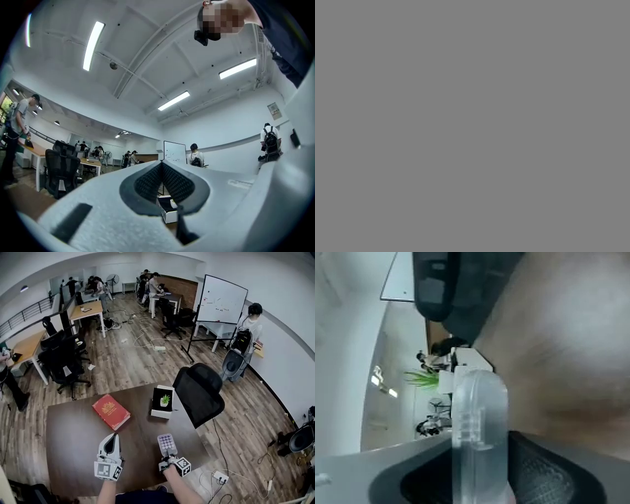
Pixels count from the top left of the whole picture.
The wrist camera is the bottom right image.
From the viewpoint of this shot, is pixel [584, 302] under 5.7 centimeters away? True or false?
false

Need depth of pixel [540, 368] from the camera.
That's 20.1 centimeters.

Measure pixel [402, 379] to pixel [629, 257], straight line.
It's about 612.1 centimeters.

